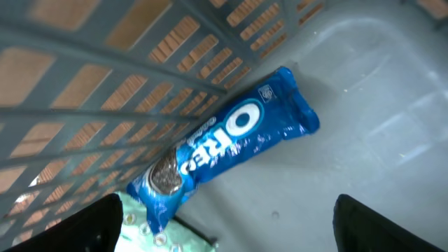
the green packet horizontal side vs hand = left
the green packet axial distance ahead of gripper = 8.5 centimeters
